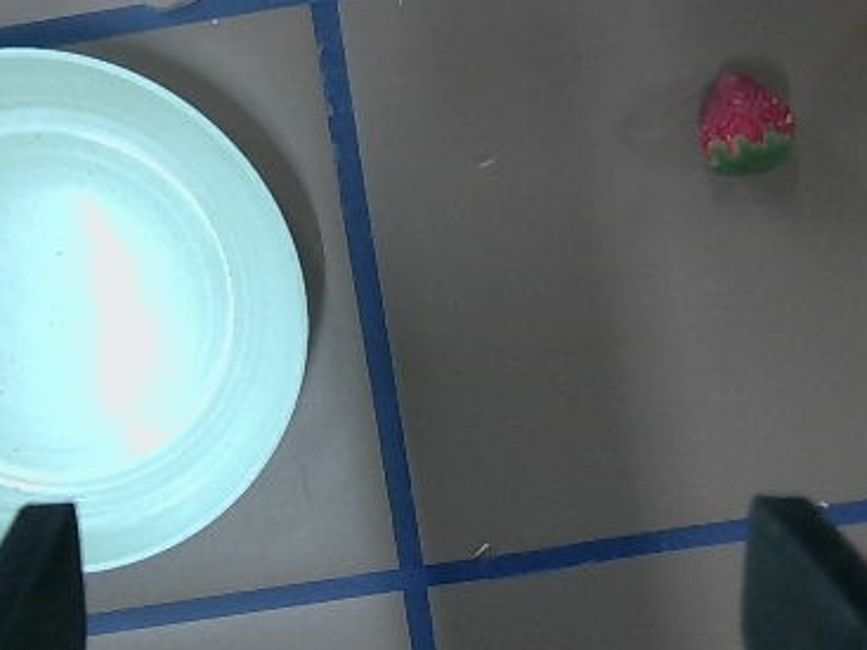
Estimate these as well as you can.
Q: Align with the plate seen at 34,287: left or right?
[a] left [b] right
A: a
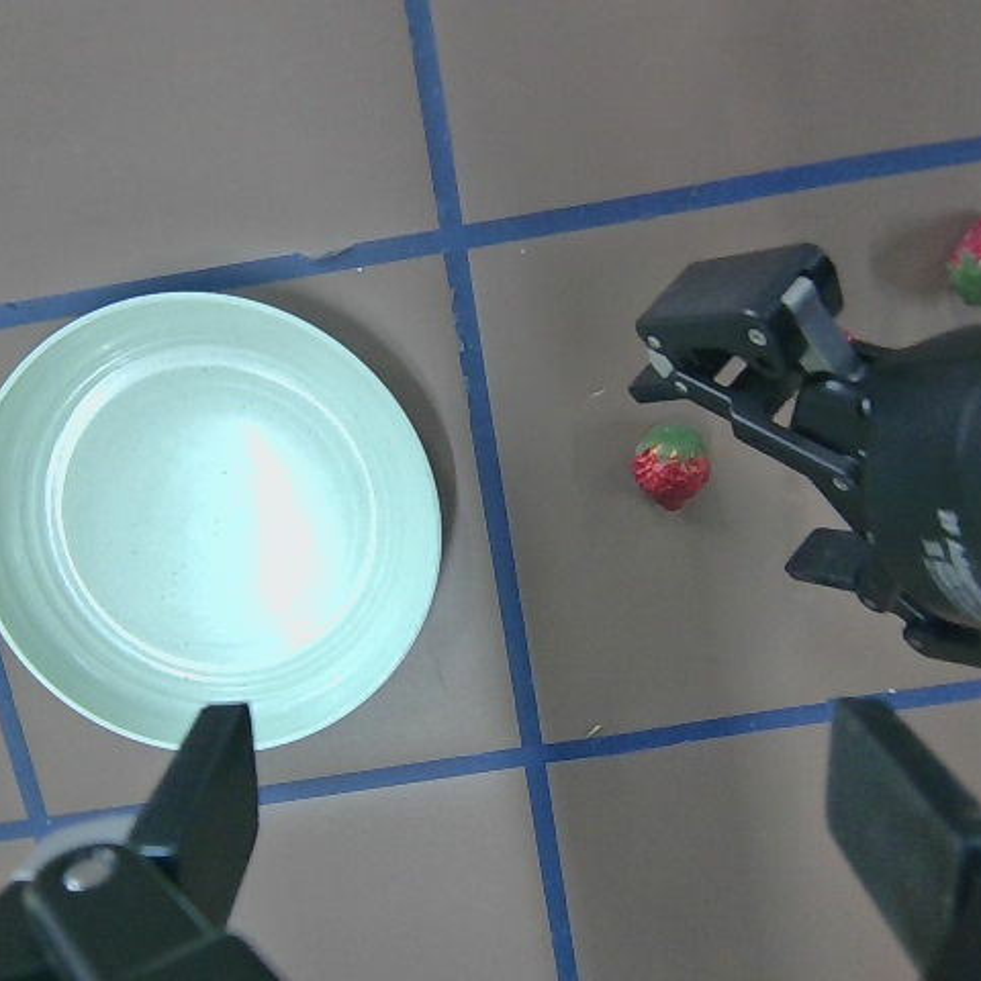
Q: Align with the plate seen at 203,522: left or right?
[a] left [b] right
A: a
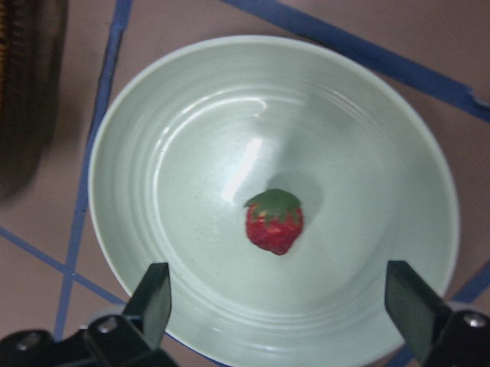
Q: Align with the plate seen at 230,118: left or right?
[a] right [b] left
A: b
